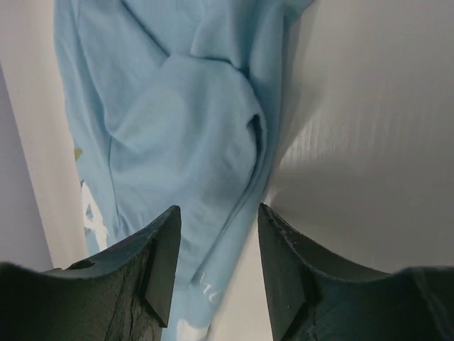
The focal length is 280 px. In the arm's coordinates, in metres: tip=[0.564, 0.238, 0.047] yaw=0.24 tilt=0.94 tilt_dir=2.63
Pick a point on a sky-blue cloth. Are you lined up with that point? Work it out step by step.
Sky-blue cloth: at (172, 81)
Where the gripper would land if lowered straight down: (236, 203)
Offset right in the image: about -0.037 m
Offset up in the image: about 0.066 m
Image right, in the arm's axes = (cos(yaw), sin(yaw)) = (cos(0.24), sin(0.24)) = (0.971, 0.238)
Image up, in the arm's axes = (-sin(yaw), cos(yaw)) = (-0.238, 0.971)
Move = offset right * image right + offset up * image up = -0.037 * (0.971, 0.238) + 0.066 * (-0.238, 0.971) = (-0.052, 0.055) m
New position = tip + move = (0.564, 0.238) + (-0.052, 0.055) = (0.512, 0.293) m
Distance to move = sqrt((-0.052)^2 + 0.055^2) = 0.076 m
Lined up (within 0.02 m)? 0.076 >= 0.02, so no
